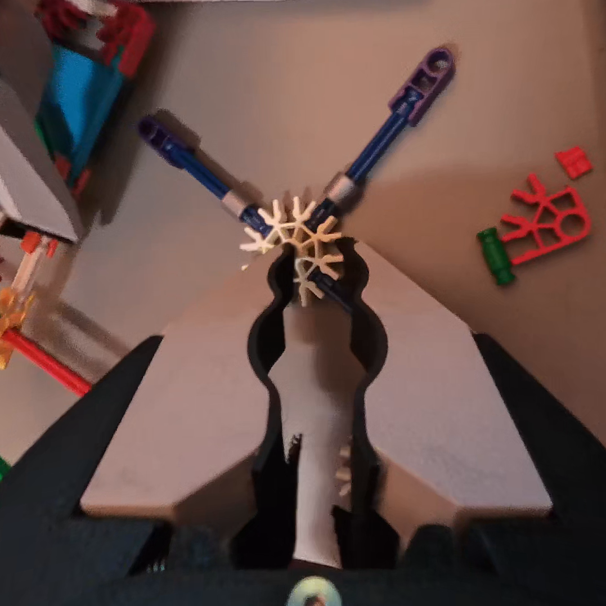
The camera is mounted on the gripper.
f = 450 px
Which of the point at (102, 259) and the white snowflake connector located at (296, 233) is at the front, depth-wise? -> Comparing the point at (102, 259) and the white snowflake connector located at (296, 233), the smaller distance from the camera belongs to the white snowflake connector located at (296, 233).
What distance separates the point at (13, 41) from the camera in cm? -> From the lens, the point at (13, 41) is about 14.1 centimeters away.
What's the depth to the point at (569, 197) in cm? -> The distance between the camera and the point at (569, 197) comes out to 13.2 centimeters.
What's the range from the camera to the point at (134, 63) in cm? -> In this image, the depth of the point at (134, 63) is roughly 16.4 centimeters.
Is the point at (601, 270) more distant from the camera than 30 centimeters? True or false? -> false
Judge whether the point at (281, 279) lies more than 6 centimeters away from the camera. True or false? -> true
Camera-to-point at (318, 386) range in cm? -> The point at (318, 386) lies at roughly 16.2 centimeters from the camera.
